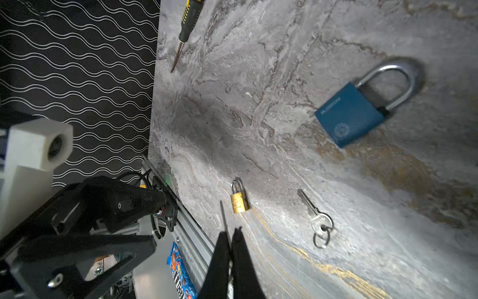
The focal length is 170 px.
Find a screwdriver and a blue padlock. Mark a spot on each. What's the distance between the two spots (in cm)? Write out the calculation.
Screwdriver: pixel (191, 14), depth ≈ 34.4 cm
Blue padlock: pixel (347, 116), depth ≈ 12.9 cm
Difference across the image ≈ 28.8 cm
Depth difference = 34.4 - 12.9 = 21.5 cm
Straight-line distance = √(difference across the image² + depth difference²) = √(28.8² + 21.5²) = 35.9 cm
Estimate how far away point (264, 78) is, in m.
0.214
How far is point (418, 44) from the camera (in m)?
0.111
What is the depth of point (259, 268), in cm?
21.1
